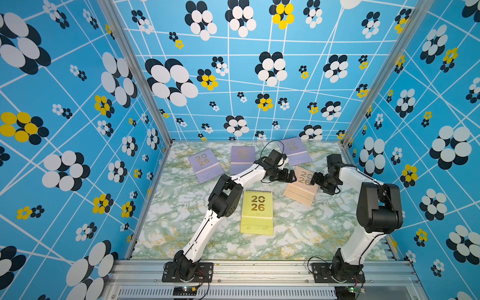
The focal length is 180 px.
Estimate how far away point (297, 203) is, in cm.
95.1
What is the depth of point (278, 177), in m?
0.91
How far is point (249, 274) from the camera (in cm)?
76.3
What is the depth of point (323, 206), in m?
0.94
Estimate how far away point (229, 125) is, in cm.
117.5
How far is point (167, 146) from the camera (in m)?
1.26
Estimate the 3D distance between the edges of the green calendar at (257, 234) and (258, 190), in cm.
21.2
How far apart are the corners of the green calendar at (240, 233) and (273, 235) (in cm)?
15.3
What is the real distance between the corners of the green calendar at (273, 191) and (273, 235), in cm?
21.0
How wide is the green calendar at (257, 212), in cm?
15.5
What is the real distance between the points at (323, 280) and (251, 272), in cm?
28.9
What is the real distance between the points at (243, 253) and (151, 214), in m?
0.50
